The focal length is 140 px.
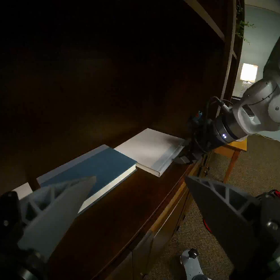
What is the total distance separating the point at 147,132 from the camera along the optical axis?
61.3 cm

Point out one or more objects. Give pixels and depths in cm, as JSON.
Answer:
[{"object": "blue book", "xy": [103, 166], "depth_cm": 39.3}]

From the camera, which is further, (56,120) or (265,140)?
(265,140)

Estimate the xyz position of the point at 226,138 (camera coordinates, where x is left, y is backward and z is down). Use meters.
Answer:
(-0.209, -0.315, -0.003)

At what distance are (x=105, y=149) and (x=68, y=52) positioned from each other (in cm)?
30.4

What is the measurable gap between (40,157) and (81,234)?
22.1 cm

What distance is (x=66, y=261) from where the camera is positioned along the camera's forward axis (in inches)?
7.95

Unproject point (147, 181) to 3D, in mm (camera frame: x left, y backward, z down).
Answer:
(-21, -390, 119)

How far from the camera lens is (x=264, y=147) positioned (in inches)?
80.86

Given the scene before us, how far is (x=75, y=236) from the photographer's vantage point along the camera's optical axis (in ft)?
0.81

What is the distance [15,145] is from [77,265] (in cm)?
28.6

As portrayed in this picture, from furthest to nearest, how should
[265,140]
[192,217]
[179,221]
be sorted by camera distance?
[265,140], [192,217], [179,221]

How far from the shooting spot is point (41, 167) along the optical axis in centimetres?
34.1

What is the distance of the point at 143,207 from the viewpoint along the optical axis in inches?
12.50

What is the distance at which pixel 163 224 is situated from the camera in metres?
0.35

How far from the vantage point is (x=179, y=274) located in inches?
27.32

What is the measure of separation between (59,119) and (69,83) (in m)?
0.10

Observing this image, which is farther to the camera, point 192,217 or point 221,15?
point 192,217
